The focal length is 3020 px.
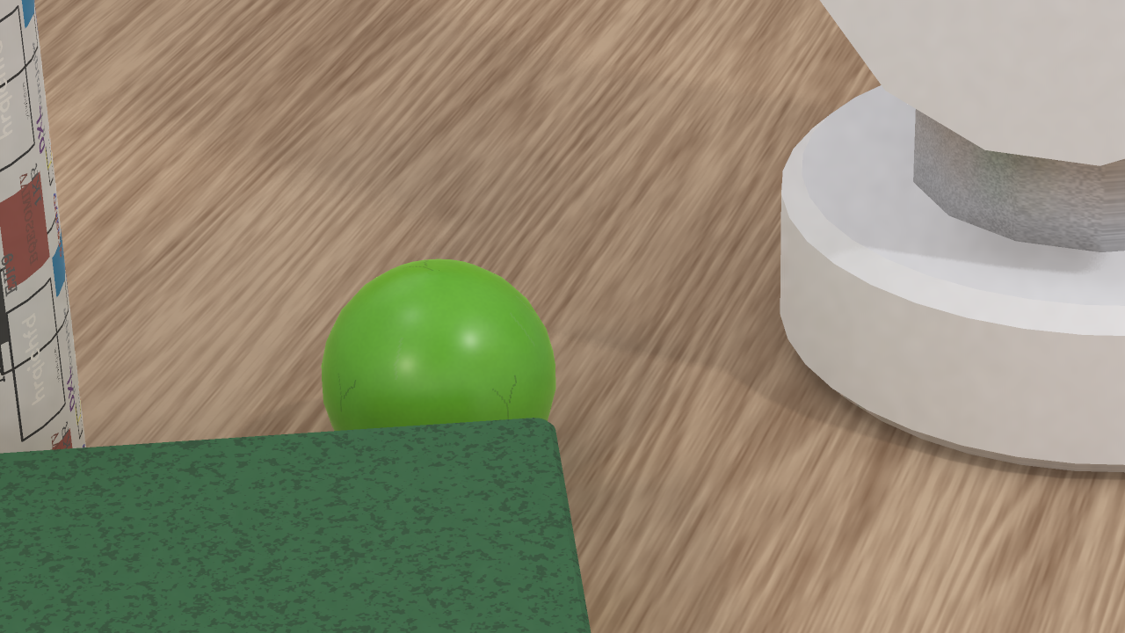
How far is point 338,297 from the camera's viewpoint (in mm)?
632

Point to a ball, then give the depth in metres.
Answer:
(437, 351), 0.535 metres

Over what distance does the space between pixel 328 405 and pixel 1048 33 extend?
0.476ft

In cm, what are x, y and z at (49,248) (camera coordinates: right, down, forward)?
(-8.9, -1.2, 52.7)

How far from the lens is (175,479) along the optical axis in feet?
1.65

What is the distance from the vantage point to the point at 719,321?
618mm

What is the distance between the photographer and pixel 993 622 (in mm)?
519

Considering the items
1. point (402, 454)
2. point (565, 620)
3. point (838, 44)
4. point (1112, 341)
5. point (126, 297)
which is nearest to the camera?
point (565, 620)

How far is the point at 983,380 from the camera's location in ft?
1.82

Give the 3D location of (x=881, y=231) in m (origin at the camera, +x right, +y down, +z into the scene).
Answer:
(0.061, -0.016, 0.574)

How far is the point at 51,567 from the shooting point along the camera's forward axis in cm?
47.9

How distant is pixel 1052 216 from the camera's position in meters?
0.56

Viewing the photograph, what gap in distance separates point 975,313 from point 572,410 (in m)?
0.08

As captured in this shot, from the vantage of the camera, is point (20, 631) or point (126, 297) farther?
point (126, 297)

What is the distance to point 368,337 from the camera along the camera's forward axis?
54.0 centimetres

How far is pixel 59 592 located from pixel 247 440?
52mm

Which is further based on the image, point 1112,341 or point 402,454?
point 1112,341

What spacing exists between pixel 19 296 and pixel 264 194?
0.528ft
